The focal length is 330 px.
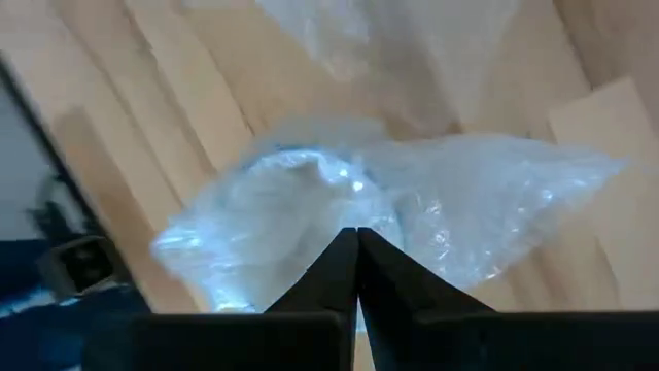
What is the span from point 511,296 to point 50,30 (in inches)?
15.91

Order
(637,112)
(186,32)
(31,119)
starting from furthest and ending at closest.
(31,119) → (186,32) → (637,112)

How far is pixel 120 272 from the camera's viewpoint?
0.307 meters

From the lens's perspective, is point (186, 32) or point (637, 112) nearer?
point (637, 112)

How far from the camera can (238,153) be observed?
0.251m

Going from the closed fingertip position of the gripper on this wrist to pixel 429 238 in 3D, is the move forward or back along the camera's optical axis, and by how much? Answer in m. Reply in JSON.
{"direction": "forward", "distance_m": 0.111}

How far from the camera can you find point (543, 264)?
0.213 metres

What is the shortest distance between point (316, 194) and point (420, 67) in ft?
0.340

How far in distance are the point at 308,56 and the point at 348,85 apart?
1.30 inches

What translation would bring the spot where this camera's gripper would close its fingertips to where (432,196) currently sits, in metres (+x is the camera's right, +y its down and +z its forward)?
(0.056, -0.013, 0.104)

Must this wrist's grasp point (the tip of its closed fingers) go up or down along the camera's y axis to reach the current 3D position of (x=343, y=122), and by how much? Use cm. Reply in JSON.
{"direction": "up", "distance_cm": 6.2}

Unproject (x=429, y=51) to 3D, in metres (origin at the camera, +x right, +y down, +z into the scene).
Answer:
(0.061, -0.082, 0.200)

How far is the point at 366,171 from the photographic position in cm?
21.8

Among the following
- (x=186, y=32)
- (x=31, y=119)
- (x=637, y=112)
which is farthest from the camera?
(x=31, y=119)

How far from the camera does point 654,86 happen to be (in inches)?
6.92

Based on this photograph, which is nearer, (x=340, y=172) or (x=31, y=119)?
(x=340, y=172)

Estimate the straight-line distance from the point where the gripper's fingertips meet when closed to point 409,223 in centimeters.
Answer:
11.8

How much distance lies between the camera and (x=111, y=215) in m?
0.301

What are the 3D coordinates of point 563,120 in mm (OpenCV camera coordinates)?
(136, -39, 190)

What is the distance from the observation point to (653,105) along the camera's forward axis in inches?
7.00

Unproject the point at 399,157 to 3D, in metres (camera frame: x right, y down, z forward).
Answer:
(0.045, -0.019, 0.215)

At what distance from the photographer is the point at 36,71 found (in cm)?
28.2

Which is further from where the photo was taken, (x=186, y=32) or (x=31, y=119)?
(x=31, y=119)

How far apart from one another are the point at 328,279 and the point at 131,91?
26.6 cm

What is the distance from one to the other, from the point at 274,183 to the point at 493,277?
0.535 ft

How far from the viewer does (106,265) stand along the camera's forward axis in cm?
29.6

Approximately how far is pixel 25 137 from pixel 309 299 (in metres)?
0.374
